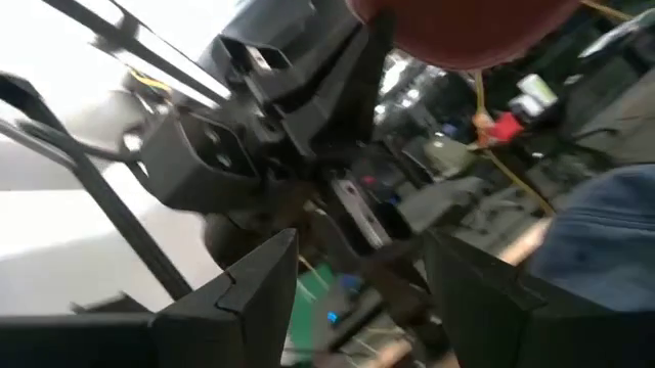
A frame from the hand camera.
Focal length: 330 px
Self-check: in my camera frame, up or down to aim at the blue denim cap seen at (595, 257)? Tell me briefly.
Down, in its own frame.
Which way to the blue denim cap seen at (595, 257) from the tool tip, left or right? Tell me briefly.
Right for the blue denim cap seen at (595, 257).
Determine if the end effector, advanced 20 cm along its pointing direction, would still be short of the blue denim cap seen at (595, 257). Answer yes or no.
no
